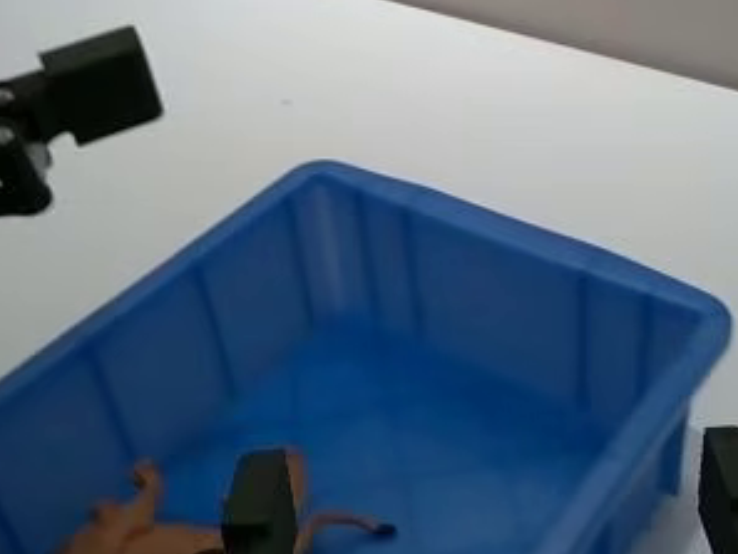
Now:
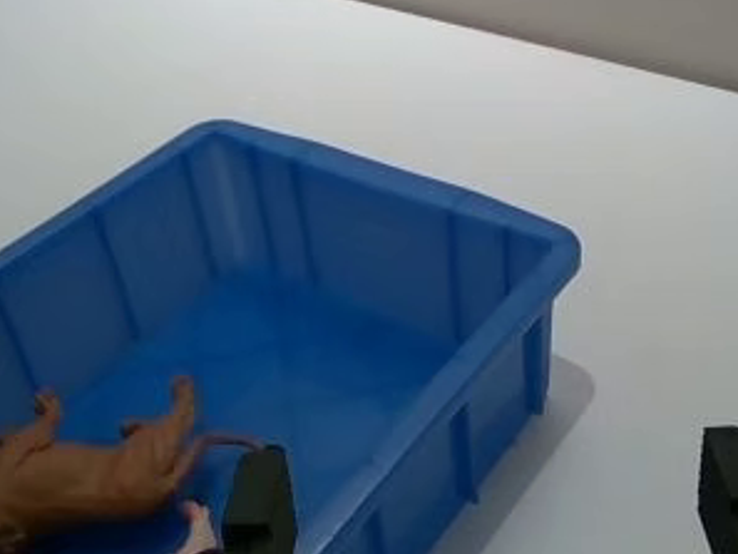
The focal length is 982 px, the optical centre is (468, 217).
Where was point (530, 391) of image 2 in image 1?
[664, 468]
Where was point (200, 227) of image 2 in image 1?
[302, 276]
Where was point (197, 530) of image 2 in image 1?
out of view
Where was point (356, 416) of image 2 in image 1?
[474, 491]
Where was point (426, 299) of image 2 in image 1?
[548, 362]
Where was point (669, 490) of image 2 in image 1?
out of view
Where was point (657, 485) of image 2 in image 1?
out of view
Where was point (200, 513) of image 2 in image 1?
out of view
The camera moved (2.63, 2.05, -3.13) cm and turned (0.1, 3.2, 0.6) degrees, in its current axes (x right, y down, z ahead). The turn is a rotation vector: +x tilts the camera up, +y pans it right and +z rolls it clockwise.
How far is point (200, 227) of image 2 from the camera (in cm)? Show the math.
Same point in image 1: (302, 276)
Lens distortion: small
With the camera's turn undone = (302, 276) rotated by (-0.1, -3.2, -0.6) degrees = (246, 280)
Shift in y = 280 - 227 = 53 px
Pixels from centre = 280 - 217 = 63 px
Depth = (focal length * move down - pixels from centre * move ahead) / shift = (982 * 2.05 - 63 * (-3.13)) / 53 = (2013.1 - (-197.19)) / 53 = 2210.29 / 53 = 41.7 cm
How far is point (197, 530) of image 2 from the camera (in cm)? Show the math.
Same point in image 1: out of view, so can't triangulate
Estimated depth ~ 30.1 cm
